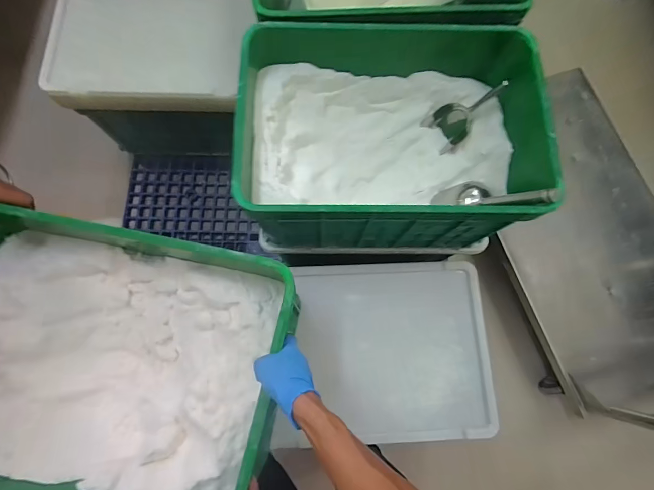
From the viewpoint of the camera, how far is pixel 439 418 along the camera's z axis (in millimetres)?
824

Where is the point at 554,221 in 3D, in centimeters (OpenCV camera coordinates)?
(87.9, -9.2, 127.3)

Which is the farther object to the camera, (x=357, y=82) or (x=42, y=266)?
(x=357, y=82)

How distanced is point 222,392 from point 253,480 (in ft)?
0.54

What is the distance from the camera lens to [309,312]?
87.0 cm

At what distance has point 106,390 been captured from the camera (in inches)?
25.53

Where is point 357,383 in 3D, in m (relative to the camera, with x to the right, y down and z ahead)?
(0.080, 0.364, 0.861)

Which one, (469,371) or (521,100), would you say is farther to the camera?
(469,371)

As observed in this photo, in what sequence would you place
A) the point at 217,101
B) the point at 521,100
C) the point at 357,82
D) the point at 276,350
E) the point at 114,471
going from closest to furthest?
the point at 276,350
the point at 114,471
the point at 521,100
the point at 357,82
the point at 217,101

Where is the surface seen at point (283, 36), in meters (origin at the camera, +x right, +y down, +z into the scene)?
(-0.097, -0.462, 0.729)

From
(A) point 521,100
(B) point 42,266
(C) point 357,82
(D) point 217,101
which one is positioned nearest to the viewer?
(B) point 42,266

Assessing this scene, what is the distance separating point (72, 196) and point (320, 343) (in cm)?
143.1

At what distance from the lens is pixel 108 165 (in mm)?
1548

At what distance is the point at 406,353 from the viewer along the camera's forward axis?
877 millimetres

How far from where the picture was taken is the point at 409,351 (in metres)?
0.88

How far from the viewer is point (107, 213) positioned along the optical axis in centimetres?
158.3

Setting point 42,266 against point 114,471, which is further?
point 42,266

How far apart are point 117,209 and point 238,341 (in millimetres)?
1364

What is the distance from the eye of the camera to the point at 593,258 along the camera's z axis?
120.3cm

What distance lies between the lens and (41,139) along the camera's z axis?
4.859 feet

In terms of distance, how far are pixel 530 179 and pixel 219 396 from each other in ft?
2.49

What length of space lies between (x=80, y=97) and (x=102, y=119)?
0.14m

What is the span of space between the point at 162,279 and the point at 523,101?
0.85 meters
